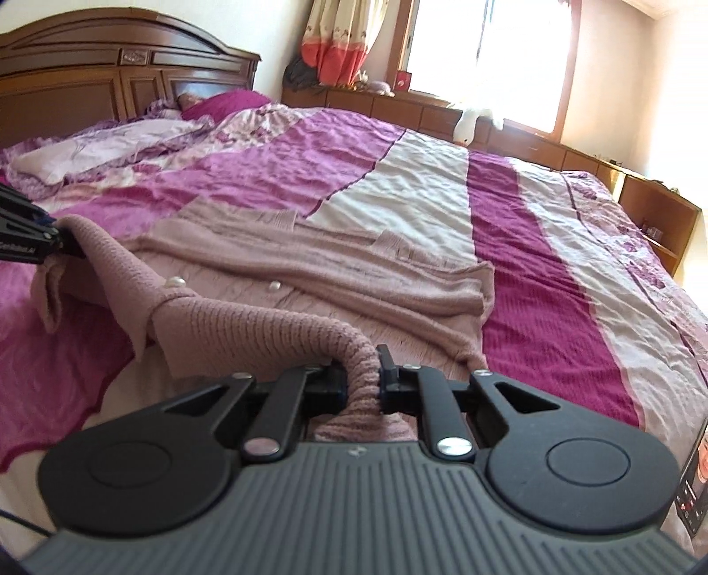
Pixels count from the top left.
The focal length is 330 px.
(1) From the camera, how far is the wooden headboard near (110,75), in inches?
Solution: around 34.6 inches
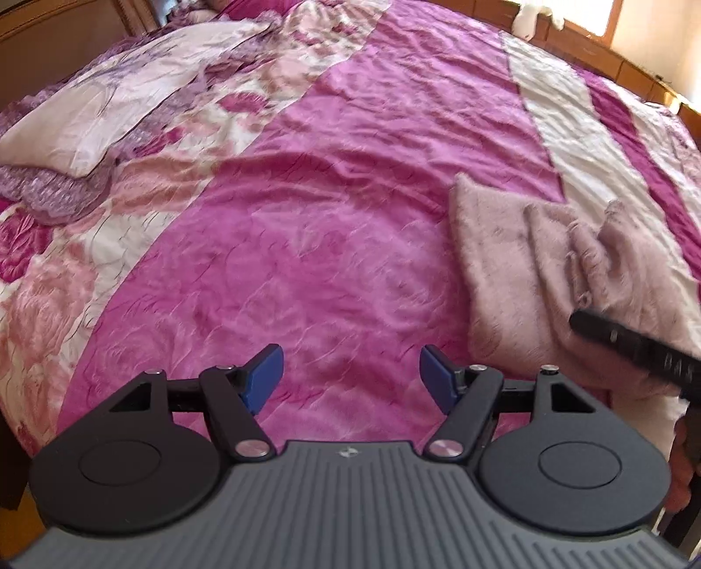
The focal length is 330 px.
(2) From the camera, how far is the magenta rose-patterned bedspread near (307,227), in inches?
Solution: around 11.4 inches
